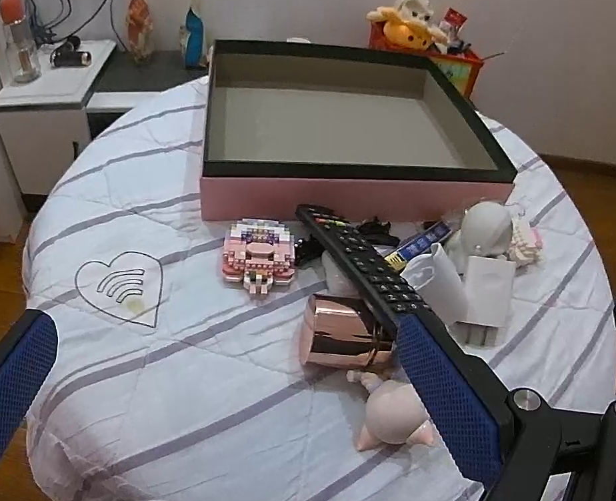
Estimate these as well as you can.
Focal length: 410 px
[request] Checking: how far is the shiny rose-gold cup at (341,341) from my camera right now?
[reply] Estimated at 242 mm.
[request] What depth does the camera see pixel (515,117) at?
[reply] 1571 mm or so.
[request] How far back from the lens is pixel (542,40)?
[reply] Looks like 1289 mm.
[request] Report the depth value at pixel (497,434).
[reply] It's 71 mm away.
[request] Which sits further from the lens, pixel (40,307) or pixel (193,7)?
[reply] The more distant is pixel (193,7).
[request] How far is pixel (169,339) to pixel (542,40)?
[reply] Close to 1704 mm.
